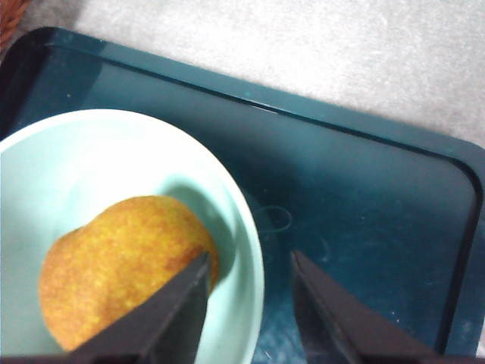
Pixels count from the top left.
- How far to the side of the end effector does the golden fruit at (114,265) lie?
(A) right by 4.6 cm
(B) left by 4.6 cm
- (B)
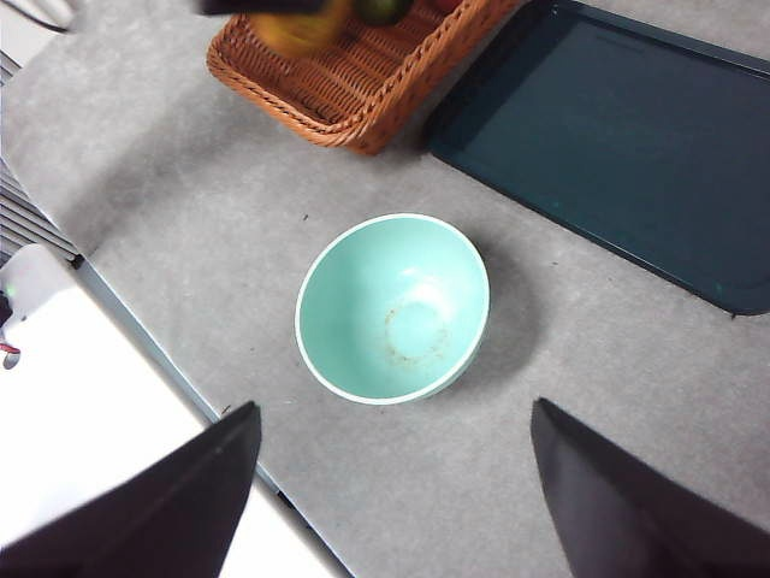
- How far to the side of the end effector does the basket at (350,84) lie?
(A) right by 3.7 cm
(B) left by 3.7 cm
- (B)
